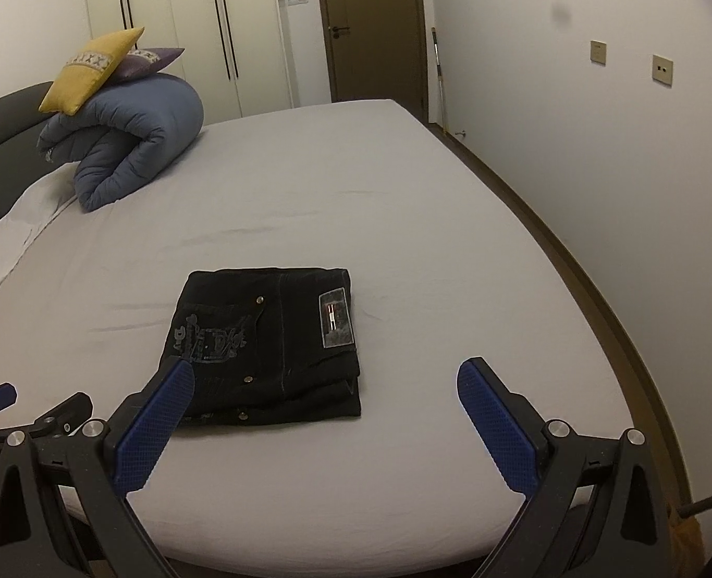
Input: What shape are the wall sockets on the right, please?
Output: Roughly square
Input: what is distance of pixel (348, 81) to the camera
Round it.
Output: about 2.7 m
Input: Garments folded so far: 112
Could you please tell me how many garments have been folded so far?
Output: So far, 112 garments have been folded.
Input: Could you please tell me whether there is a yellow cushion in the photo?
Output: Yes, there is a yellow cushion in the photo.
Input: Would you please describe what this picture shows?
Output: A folded black garment lies on a bed with a light-coloured sheet, between blue-padded gripper fingers, with a rolled blue-grey quilt and cushions behind it and a door and wardrobe in the background.
Input: distance from pixel (360, 58) to pixel (308, 90)? Round it.
Output: about 0.6 m
Input: Let me check the distance from the brown door at (370, 11) to pixel (410, 55). Round it.
Output: about 0.6 m
